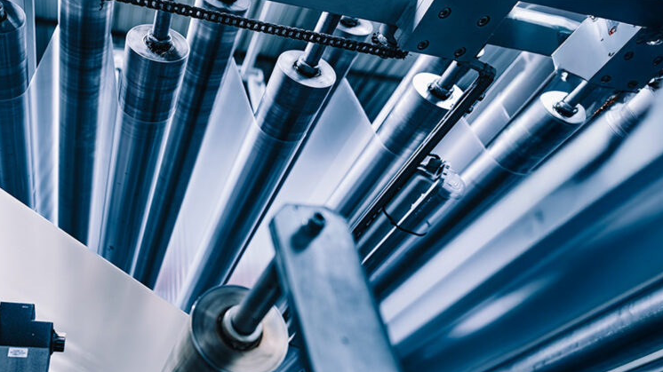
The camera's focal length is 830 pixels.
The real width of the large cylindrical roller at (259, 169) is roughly eleven centimetres.
